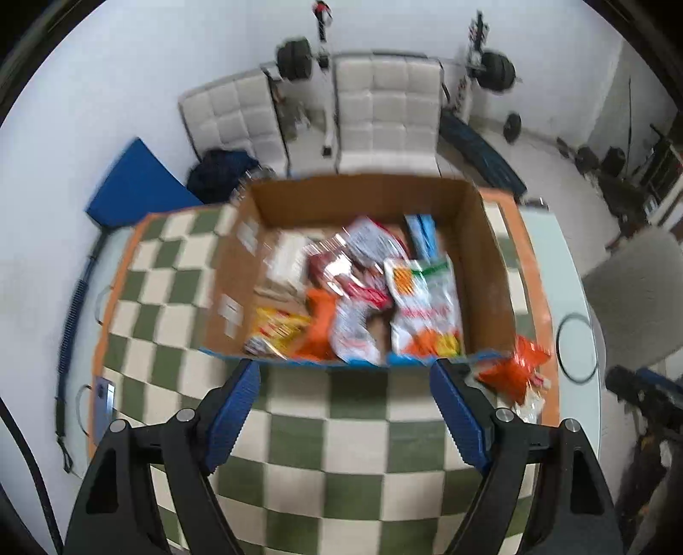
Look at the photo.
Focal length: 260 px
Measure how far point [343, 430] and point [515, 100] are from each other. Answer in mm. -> Roughly 2538mm
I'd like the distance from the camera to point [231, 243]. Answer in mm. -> Roughly 317mm
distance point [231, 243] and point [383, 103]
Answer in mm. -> Roughly 826mm
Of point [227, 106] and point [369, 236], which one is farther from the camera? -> Point [227, 106]
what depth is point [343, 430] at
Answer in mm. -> Roughly 301mm
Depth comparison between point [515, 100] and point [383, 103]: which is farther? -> Point [515, 100]
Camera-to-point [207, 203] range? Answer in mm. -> Roughly 881mm
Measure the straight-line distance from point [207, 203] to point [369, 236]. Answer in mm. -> Roughly 798mm
